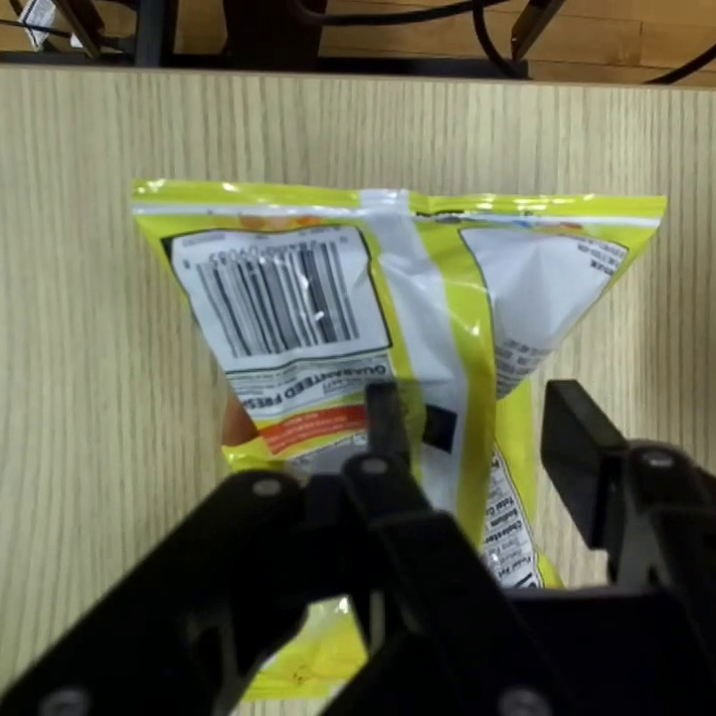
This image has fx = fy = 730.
The barcode seen at [277, 291] has a width of 3.0 centimeters.
The scene depth at the barcode seen at [277, 291] is 15.6 centimeters.
